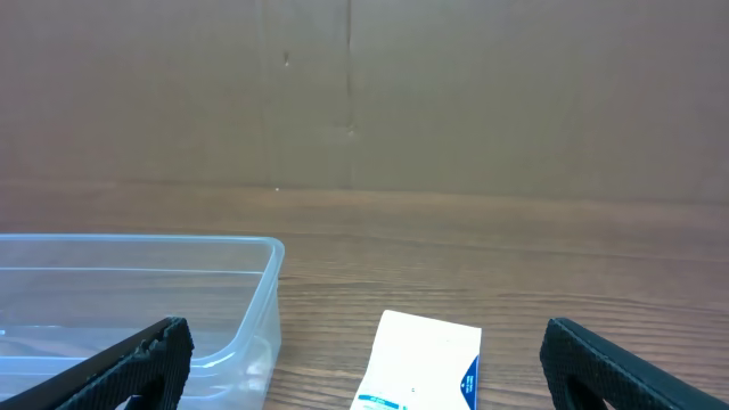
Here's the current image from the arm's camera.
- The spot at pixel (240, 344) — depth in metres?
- Roughly 0.211 meters
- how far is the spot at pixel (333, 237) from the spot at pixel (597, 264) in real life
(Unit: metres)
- Roughly 0.326 meters
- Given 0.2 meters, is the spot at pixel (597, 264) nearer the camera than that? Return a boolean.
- False
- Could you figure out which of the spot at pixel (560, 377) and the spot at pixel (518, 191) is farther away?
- The spot at pixel (518, 191)
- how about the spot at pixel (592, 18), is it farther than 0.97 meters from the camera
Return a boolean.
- False
